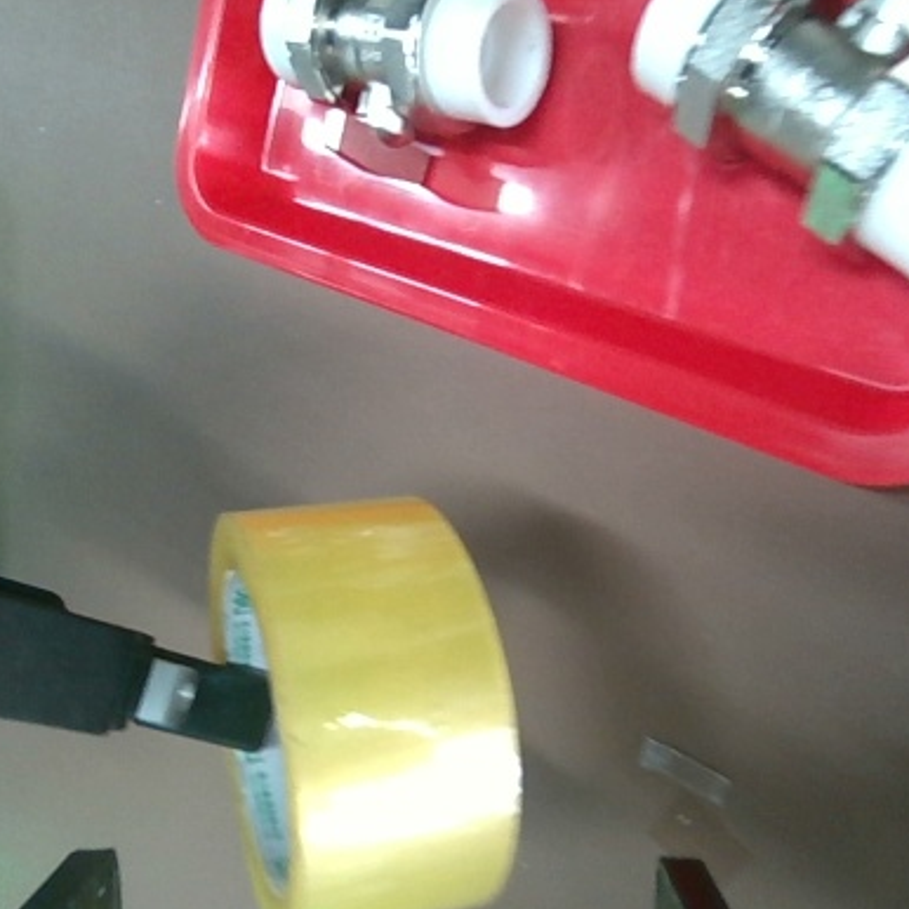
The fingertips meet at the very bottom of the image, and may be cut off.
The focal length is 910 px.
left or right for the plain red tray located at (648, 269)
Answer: To bring the tool in line with the plain red tray, nudge it right.
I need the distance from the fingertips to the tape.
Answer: Distance from the fingertips to the tape: 3.7 cm.
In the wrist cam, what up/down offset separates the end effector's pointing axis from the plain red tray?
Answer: In the eye-in-hand camera, the up/down gap between the gripper's aim and the plain red tray is 13.2 cm up.
